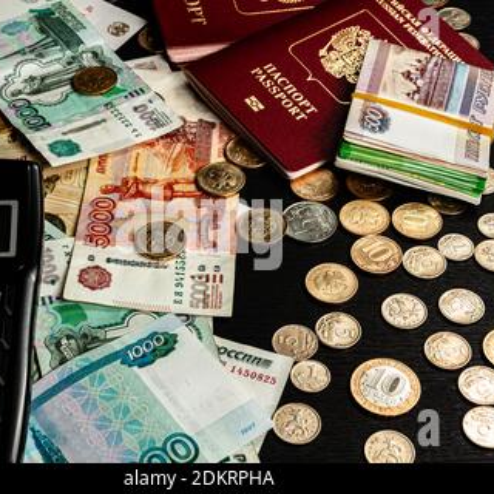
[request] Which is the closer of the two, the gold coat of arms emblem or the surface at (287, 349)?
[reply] surface at (287, 349)
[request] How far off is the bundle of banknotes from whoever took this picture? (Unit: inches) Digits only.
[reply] 25.3
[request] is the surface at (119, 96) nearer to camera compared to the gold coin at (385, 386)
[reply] no
